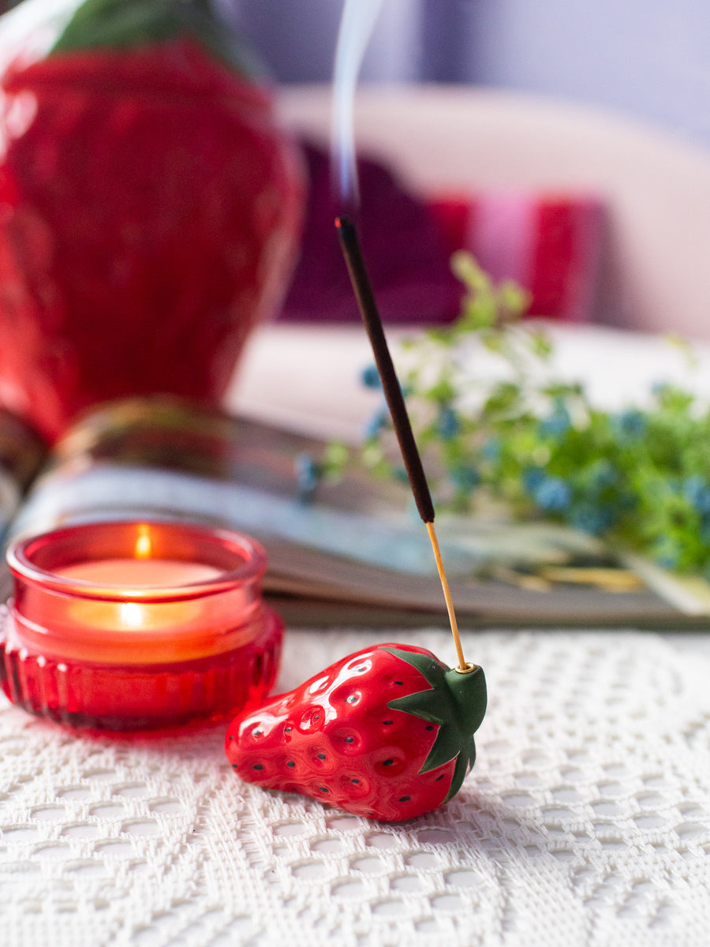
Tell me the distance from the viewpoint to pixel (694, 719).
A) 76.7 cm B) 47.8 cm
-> B) 47.8 cm
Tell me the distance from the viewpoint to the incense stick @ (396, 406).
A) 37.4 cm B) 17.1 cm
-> A) 37.4 cm
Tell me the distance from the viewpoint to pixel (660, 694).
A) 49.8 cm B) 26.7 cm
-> A) 49.8 cm
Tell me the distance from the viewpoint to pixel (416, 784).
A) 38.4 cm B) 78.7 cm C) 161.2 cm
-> A) 38.4 cm
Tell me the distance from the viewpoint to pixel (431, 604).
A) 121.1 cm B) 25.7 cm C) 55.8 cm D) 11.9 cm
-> C) 55.8 cm
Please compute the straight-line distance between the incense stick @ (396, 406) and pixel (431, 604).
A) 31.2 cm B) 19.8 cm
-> B) 19.8 cm
